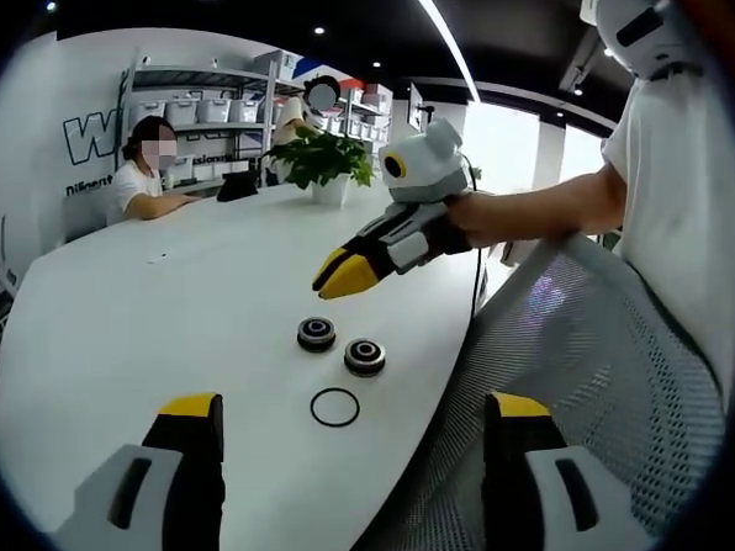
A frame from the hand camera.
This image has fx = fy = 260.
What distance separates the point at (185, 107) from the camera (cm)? 144.9
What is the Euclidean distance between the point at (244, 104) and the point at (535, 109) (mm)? 5424
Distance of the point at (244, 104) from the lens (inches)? 74.6
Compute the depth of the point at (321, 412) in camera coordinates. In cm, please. 20.7
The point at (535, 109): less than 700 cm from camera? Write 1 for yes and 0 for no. 1
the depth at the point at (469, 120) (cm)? 468.2
